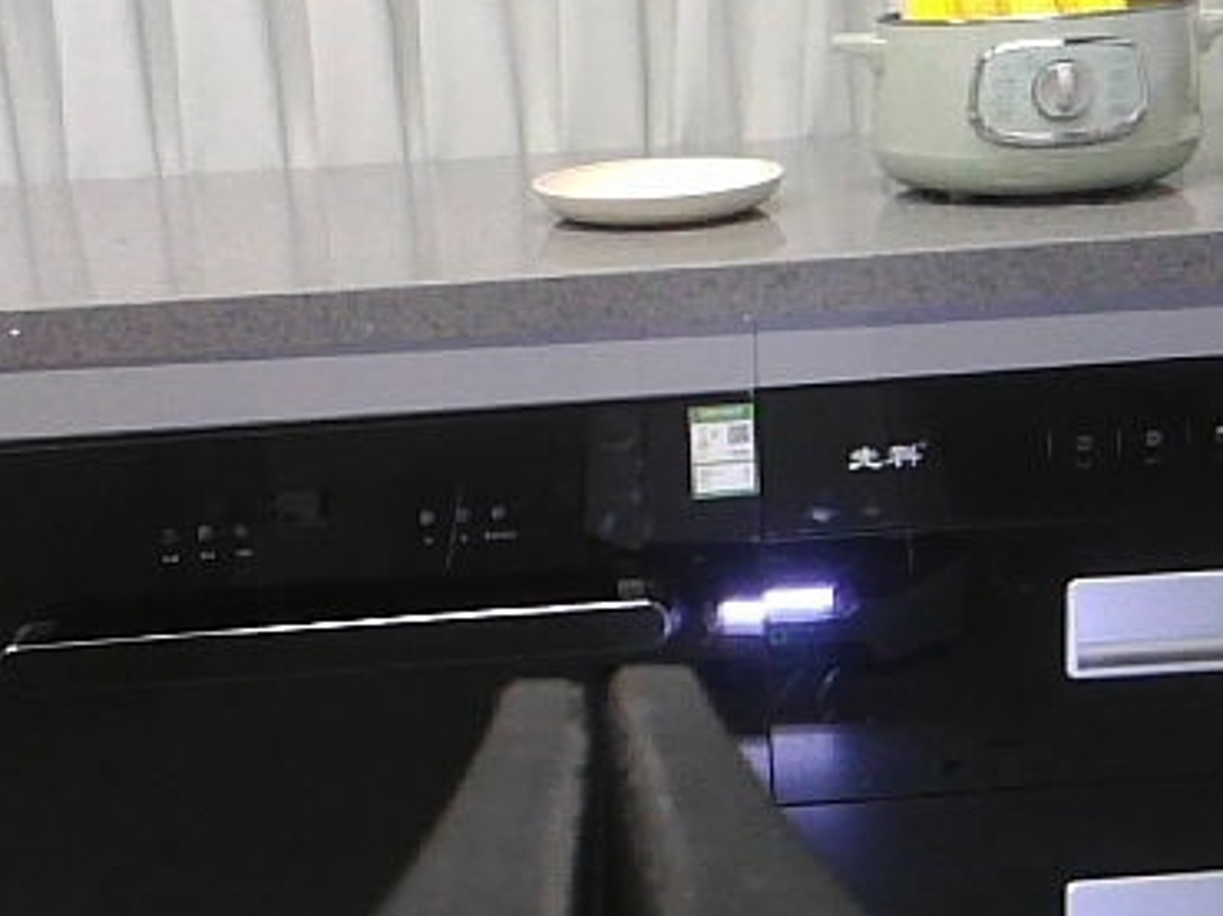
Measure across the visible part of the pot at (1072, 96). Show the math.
Real size ≈ 22.7 cm
Endpoints: (874, 114), (1196, 85)
Size in pixels = √((1196 - 874)² + (114 - 85)²) = 323 px
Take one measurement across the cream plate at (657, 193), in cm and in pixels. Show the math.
Real size ≈ 17.3 cm
Endpoints: (537, 193), (771, 193)
Size in pixels = 771 - 537 = 234 px
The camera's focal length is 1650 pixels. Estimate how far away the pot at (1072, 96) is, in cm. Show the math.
Depth = focal length · real size / size in pixels = 1650 · 22.7 / 323 = 116.0 cm
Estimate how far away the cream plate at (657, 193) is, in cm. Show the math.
Depth = focal length · real size / size in pixels = 1650 · 17.3 / 234 = 122.0 cm
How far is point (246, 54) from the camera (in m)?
1.652
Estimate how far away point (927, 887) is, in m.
1.206
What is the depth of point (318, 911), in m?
1.184
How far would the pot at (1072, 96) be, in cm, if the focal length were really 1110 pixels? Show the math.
Depth = focal length · real size / size in pixels = 1110 · 22.7 / 323 = 78.0 cm
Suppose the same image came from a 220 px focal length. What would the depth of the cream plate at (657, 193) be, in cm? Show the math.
Depth = focal length · real size / size in pixels = 220 · 17.3 / 234 = 16.3 cm
